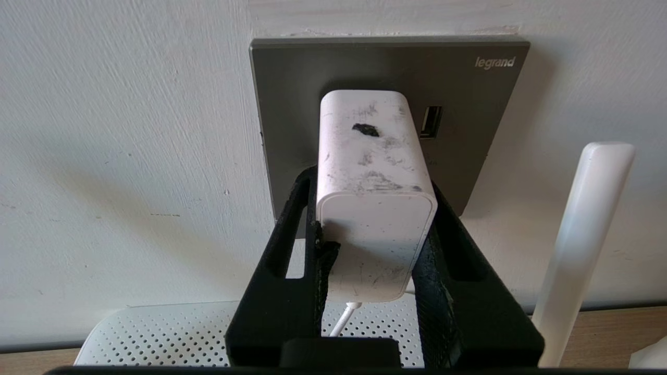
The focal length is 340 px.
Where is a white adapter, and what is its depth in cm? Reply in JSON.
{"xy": [376, 196], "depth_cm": 8.5}
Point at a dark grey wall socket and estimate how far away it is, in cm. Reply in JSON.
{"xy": [452, 73], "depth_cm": 11.2}
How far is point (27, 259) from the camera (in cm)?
16.5
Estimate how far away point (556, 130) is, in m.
0.140
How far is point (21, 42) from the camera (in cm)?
10.5
